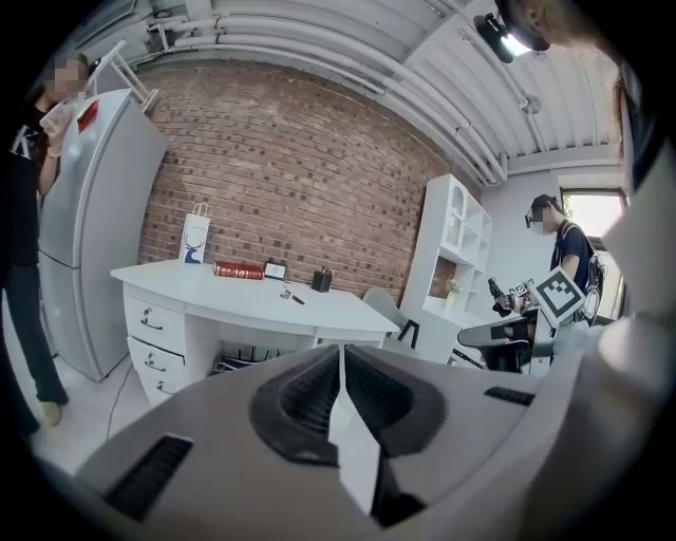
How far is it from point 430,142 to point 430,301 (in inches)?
67.95

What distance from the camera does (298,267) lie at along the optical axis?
1074 mm

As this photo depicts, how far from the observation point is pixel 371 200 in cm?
118.4

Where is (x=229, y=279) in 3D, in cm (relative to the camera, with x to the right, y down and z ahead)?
(-53.4, 5.4, 69.9)

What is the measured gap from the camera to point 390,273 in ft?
4.376

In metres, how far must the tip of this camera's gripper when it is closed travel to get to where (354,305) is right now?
0.750

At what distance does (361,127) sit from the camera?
106.7 centimetres

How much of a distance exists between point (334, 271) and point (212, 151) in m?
1.216

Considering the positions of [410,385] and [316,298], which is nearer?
[410,385]

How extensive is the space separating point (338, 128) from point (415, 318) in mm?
1625

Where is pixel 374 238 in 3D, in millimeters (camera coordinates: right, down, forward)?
(291, -242, 1238)

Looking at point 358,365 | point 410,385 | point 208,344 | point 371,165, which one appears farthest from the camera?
point 371,165

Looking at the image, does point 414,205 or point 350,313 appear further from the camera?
point 414,205

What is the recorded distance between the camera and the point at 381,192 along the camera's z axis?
1205 mm

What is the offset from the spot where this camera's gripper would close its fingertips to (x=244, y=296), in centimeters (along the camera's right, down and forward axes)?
(-37.4, 5.6, 45.8)

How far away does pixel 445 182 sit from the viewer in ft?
3.594

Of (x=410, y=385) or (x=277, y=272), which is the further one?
(x=277, y=272)

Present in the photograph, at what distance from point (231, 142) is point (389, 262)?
1.506 meters

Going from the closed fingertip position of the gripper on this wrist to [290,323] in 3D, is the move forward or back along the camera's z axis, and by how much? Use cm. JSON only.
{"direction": "forward", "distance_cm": 39.8}

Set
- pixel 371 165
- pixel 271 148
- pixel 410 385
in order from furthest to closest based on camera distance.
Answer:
pixel 371 165, pixel 271 148, pixel 410 385

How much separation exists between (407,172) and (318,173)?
2.731ft

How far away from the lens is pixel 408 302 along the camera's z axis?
4.171 feet

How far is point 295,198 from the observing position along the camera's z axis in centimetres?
100.1

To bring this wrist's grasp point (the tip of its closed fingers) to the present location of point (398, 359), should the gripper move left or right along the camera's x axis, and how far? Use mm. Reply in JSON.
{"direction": "right", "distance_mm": 26}

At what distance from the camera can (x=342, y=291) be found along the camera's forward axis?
46.08 inches

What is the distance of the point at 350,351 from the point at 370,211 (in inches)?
48.42

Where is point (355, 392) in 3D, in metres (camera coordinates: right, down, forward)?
(0.012, 0.083, 0.090)
